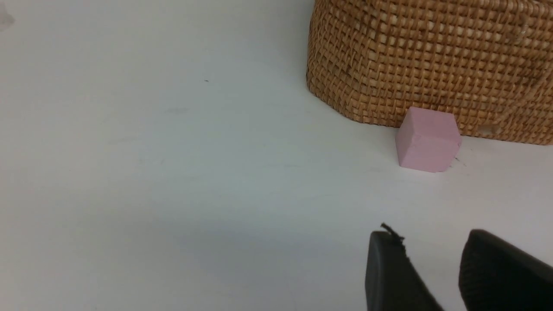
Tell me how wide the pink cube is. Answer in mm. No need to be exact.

Approx. 49 mm

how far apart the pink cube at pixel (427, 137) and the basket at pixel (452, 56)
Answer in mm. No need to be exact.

Approx. 64 mm

